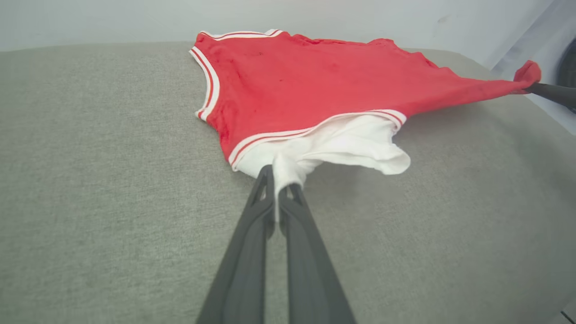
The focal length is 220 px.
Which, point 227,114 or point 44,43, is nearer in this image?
point 227,114

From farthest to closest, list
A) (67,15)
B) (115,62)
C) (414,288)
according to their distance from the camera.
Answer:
1. (67,15)
2. (115,62)
3. (414,288)

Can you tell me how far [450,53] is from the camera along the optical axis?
53.1 cm

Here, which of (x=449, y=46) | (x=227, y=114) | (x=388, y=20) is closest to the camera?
(x=227, y=114)

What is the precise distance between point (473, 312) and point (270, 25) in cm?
64.3

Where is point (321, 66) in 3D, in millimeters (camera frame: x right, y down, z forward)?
(56, -146, 365)

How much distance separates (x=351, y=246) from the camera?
0.621 feet

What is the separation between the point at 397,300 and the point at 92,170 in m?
0.279

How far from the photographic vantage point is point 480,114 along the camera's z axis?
34.3 centimetres

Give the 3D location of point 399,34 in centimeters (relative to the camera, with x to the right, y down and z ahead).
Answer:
(36.0, -38.8, 70.1)

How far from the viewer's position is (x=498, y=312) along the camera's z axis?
0.591ft

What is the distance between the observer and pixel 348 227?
0.198 meters

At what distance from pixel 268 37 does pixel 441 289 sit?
17.46 inches

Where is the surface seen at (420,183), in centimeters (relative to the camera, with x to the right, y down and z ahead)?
(14.6, 3.2, 24.0)

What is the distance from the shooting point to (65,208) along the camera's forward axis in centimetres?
16.6

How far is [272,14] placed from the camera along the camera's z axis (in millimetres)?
551

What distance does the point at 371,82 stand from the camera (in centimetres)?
35.1

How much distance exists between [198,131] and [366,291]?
0.700 feet

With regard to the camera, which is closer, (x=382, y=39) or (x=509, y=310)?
(x=509, y=310)

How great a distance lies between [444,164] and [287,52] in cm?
29.4

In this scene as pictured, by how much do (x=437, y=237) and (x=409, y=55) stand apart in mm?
396

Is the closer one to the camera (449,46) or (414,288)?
(414,288)

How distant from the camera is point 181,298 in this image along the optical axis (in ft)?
0.483
